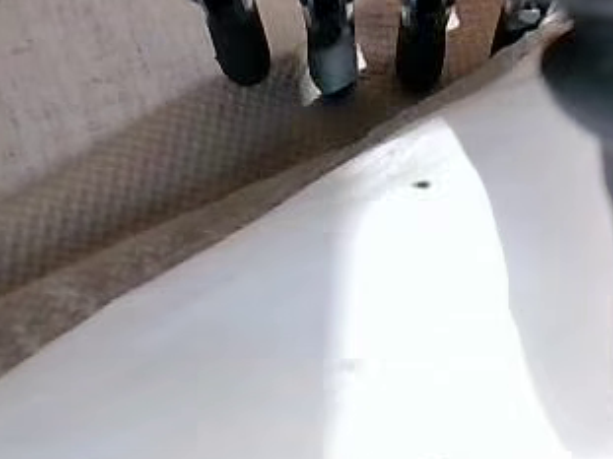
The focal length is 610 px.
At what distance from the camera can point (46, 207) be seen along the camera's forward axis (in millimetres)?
156

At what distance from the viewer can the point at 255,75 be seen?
184mm

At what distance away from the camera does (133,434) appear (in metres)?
0.13

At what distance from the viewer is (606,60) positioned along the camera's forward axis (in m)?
0.06

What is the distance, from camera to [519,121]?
161mm
